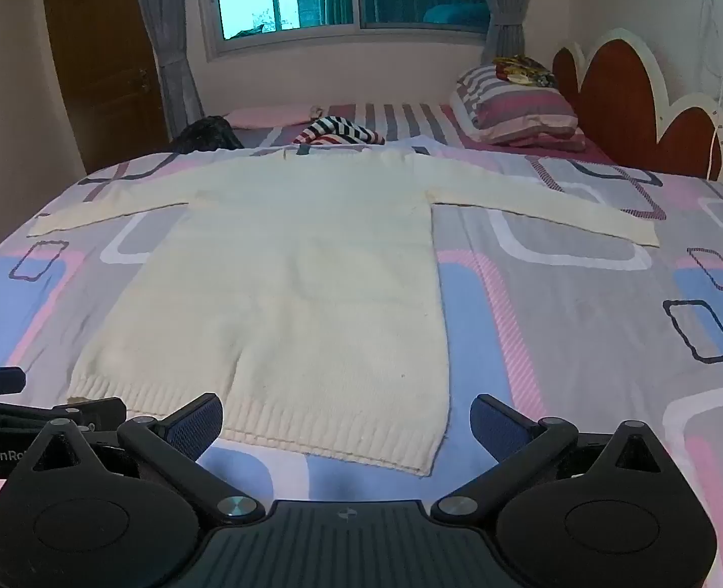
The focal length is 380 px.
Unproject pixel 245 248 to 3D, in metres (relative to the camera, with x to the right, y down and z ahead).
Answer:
(-0.146, -0.058, 0.460)

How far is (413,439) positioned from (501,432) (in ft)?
0.58

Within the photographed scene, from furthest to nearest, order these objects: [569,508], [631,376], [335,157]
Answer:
1. [335,157]
2. [631,376]
3. [569,508]

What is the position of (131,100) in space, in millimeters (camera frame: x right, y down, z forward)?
(-1472, -1270, 1874)

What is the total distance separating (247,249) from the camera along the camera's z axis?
460 mm

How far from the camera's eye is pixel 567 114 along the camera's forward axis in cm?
129.9

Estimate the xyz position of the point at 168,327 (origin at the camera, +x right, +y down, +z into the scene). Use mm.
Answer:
(-203, 34, 360)

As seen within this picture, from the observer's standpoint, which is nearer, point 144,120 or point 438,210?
point 438,210

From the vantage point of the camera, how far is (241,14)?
67.34 inches

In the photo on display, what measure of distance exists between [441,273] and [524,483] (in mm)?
365

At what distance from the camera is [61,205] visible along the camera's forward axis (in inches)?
24.19

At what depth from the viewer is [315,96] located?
1969mm

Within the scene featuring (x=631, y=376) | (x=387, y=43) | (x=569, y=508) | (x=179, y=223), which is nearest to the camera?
(x=569, y=508)

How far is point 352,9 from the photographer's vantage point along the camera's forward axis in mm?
1702

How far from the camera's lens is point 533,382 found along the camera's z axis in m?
0.31

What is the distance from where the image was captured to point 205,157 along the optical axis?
2.404 feet

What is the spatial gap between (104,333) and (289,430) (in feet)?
0.83

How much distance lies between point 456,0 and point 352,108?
93.2cm

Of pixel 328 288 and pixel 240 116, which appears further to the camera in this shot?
pixel 240 116

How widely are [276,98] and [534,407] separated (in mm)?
2186

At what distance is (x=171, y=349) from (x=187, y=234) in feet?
0.72

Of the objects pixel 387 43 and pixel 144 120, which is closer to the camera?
pixel 387 43

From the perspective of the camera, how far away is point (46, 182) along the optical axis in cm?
188.2
